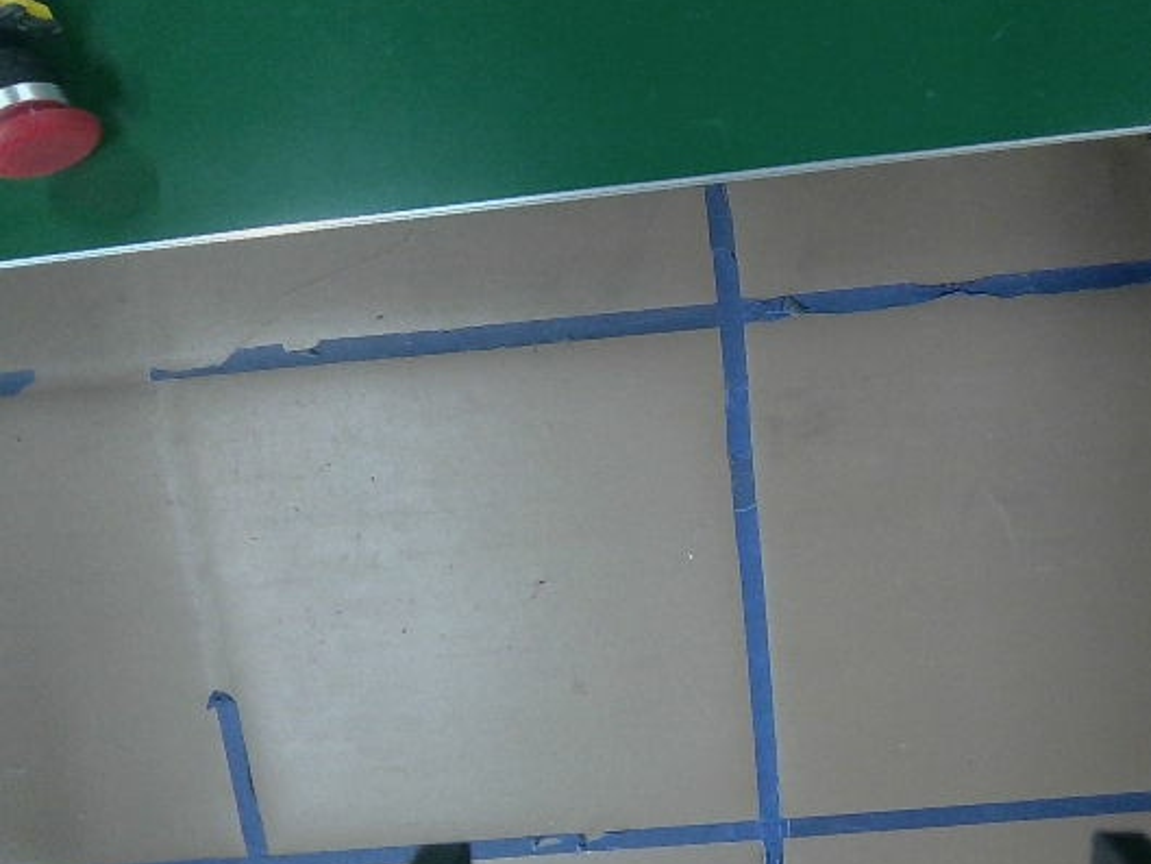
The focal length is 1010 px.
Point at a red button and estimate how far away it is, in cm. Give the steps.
Pixel: (46, 136)
Opposite edges: (51, 103), (51, 173)
Size in pixels = 173 − 103 = 70 px
Actual size ≈ 2.4 cm
Distance = focal length × actual size ÷ size in pixels = 1010 × 2.4 ÷ 70 = 34.6 cm
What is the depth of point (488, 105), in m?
0.339
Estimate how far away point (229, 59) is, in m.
0.338
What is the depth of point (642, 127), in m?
0.339
